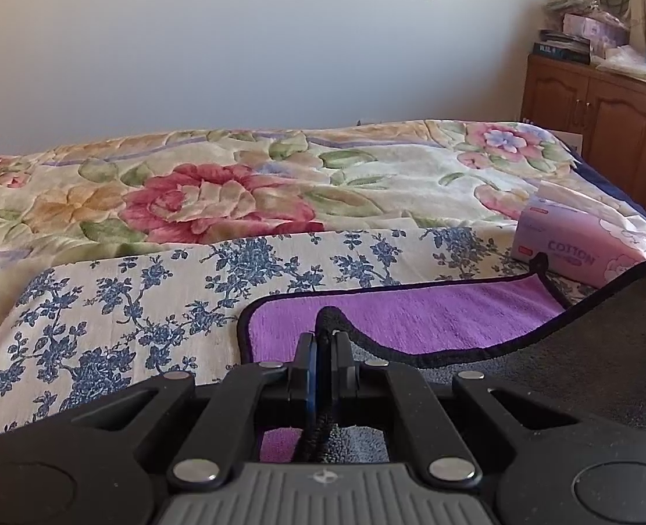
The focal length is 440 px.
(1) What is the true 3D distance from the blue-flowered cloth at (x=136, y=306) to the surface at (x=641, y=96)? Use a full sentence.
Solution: The real-world distance between the blue-flowered cloth at (x=136, y=306) and the surface at (x=641, y=96) is approximately 1518 mm.
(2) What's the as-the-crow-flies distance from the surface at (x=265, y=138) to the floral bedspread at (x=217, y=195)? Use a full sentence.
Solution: The real-world distance between the surface at (x=265, y=138) and the floral bedspread at (x=217, y=195) is approximately 228 mm.
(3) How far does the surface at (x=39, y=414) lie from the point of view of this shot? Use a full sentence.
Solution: The z-distance from the camera to the surface at (x=39, y=414) is 226 mm.
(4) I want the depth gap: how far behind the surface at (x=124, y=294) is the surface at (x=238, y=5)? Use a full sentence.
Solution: In this image, the surface at (x=238, y=5) is behind the surface at (x=124, y=294) by roughly 947 mm.
